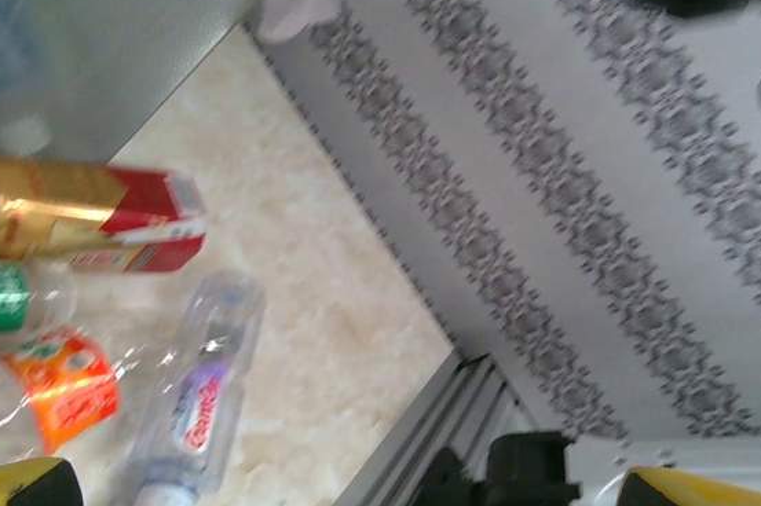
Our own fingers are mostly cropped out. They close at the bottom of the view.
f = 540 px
Input: What's the approach distance from the fingertips to the purple-labelled bottle at (194,404) (cm)? Return JSON.
Output: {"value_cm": 18.8}
Input: fingers to the red-and-gold bottle at (91,219) how far
(in cm) Return JSON.
Output: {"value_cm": 28.2}
Input: On which side, left or right, of the fingers is the purple-labelled bottle at (194,404)? Return JSON.
Output: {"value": "left"}
